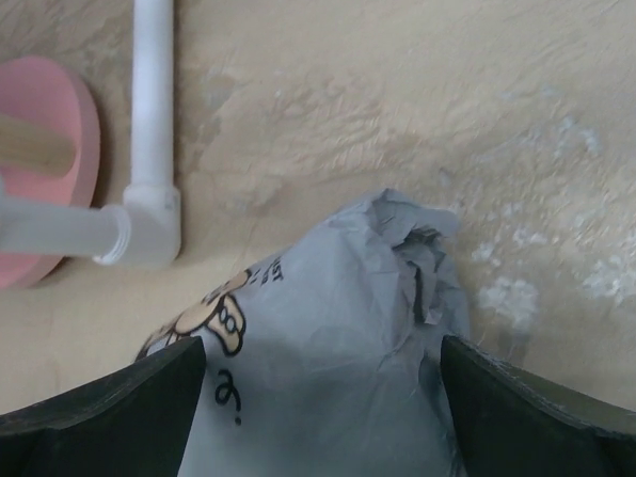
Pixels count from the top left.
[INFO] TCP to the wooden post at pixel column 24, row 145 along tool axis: 6.3 inches
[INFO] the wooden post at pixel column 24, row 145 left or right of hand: left
